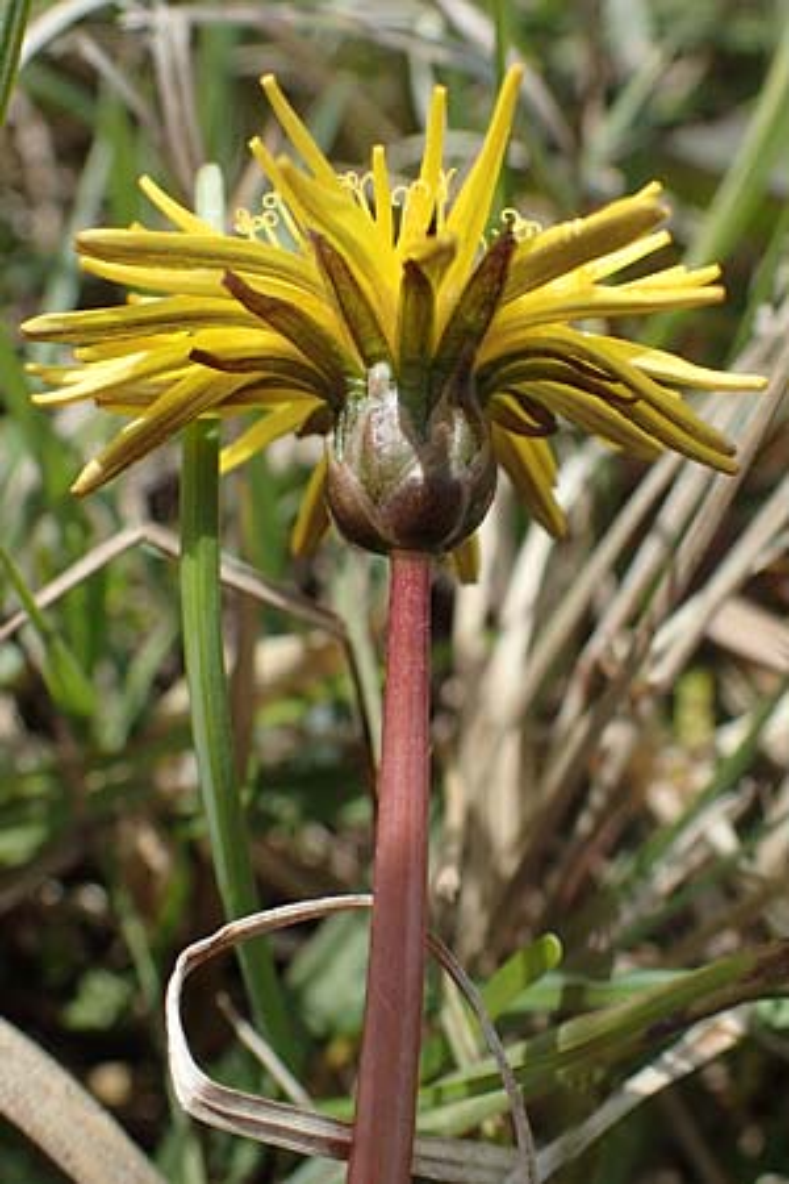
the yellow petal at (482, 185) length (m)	0.012
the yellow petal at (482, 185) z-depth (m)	0.134
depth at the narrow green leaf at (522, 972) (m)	0.147
